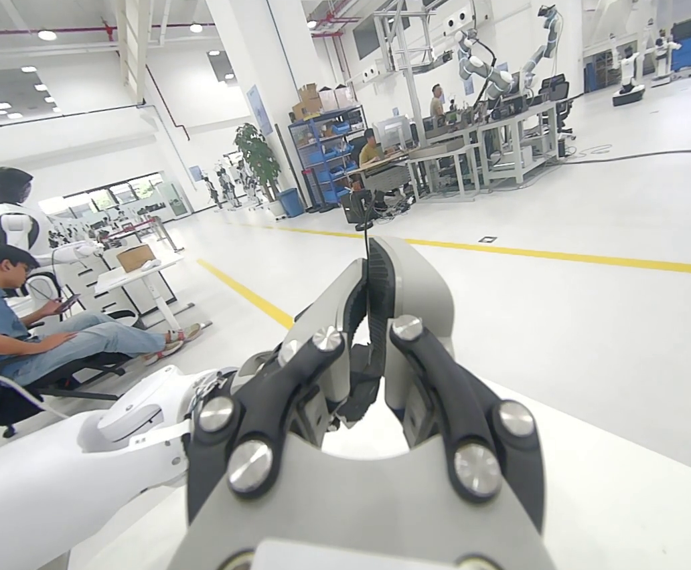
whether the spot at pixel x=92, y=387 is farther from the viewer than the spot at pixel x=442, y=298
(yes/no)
Yes
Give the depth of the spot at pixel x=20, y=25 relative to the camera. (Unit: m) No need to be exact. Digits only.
4.7
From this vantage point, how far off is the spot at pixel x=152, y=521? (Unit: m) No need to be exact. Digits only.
0.5
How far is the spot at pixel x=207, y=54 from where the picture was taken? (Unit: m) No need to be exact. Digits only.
6.5
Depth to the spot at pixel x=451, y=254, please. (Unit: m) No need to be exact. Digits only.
2.5
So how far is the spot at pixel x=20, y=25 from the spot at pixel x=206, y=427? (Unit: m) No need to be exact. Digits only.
8.2
